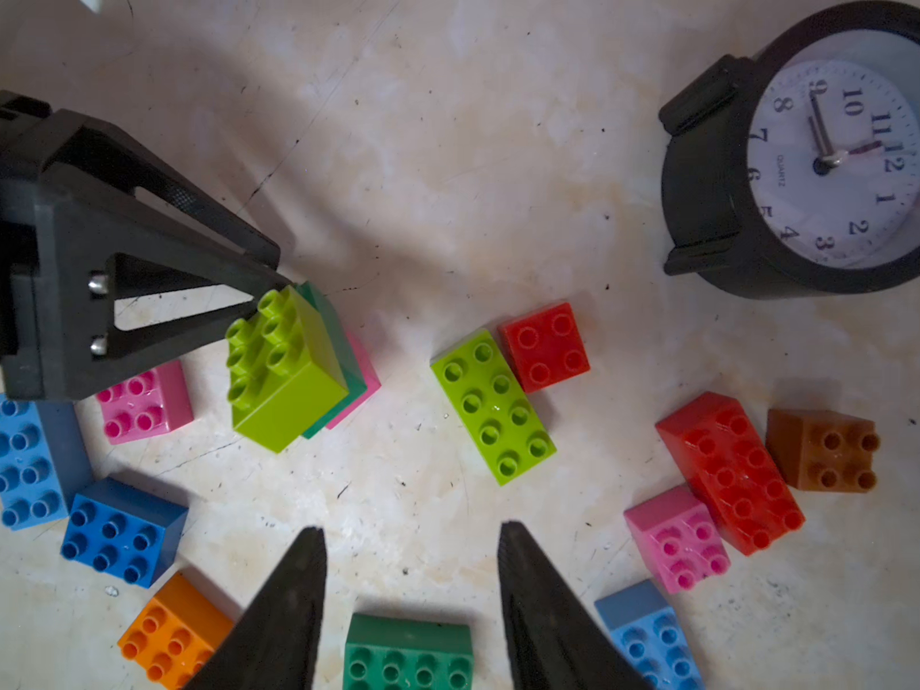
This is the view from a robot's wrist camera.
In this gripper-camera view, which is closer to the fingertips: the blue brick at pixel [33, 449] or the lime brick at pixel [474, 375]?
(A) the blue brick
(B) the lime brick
B
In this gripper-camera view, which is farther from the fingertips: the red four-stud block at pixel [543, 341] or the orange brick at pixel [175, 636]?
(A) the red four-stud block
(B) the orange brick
B
